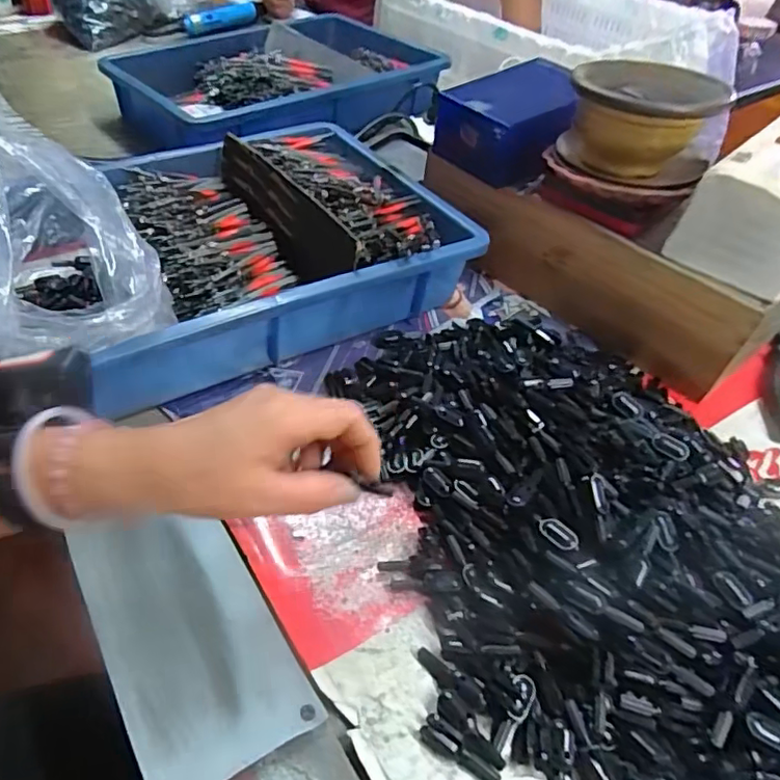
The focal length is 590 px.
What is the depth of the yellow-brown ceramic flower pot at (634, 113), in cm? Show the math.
Edge pixels: (575, 108), (730, 108)
Real span ≈ 12.6 cm
Span in the image = 730 - 575 = 155 px
Depth = focal length × real span / span in the image = 590 × 12.6 / 155 = 48.0 cm
